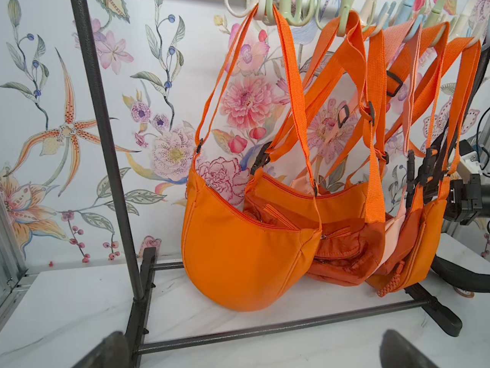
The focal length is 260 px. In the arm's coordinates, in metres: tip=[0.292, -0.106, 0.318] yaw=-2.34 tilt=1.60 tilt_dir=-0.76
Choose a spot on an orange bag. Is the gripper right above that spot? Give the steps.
Orange bag: at (265, 252)
Where the gripper would land: below the picture
Error right in the picture: about 0.028 m
Error up in the picture: about 0.273 m
Picture right, in the arm's axes = (cos(yaw), sin(yaw)) = (cos(-2.34), sin(-2.34)) = (-0.696, -0.718)
Picture up, in the arm's axes = (-sin(yaw), cos(yaw)) = (0.718, -0.696)
Move = error right * picture right + error up * picture up = 0.028 * (-0.696, -0.718) + 0.273 * (0.718, -0.696) = (0.177, -0.210) m
Goal = tip + move = (0.292, -0.106) + (0.177, -0.210) = (0.469, -0.316) m
Distance to move = sqrt(0.177^2 + (-0.210)^2) = 0.275 m
Lined up (within 0.02 m)? 0.275 >= 0.02, so no
